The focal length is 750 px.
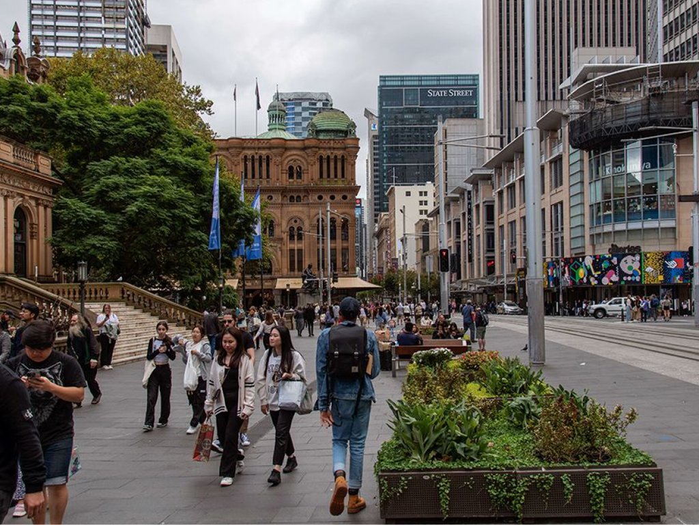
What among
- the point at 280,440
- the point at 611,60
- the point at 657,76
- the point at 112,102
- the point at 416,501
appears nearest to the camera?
the point at 416,501

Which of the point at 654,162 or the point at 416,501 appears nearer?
the point at 416,501

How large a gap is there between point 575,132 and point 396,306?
19.4 m

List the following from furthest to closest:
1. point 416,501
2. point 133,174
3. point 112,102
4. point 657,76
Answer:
point 657,76
point 112,102
point 133,174
point 416,501

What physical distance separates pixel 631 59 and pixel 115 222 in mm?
55922

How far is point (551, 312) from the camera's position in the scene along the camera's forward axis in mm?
65605

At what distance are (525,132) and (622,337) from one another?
48.3ft

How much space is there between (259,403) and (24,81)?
1156 inches

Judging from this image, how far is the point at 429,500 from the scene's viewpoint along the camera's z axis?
601cm

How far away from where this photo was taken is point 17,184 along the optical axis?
30540mm

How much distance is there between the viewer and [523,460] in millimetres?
6284

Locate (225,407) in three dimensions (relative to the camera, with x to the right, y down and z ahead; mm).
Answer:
(-1283, 1494, 7716)

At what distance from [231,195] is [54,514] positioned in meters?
33.3

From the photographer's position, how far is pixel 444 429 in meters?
6.32

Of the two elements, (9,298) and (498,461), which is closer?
(498,461)

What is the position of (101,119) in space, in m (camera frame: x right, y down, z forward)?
(-12.09, -6.94, 36.05)

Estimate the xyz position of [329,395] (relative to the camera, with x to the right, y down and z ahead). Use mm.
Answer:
(-180, 1173, 6632)

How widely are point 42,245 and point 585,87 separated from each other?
41.9 metres

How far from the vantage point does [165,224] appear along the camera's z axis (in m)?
32.6

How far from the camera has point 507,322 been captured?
4715 centimetres

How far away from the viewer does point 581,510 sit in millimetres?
5982

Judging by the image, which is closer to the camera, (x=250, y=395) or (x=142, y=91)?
(x=250, y=395)

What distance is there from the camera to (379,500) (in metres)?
6.49
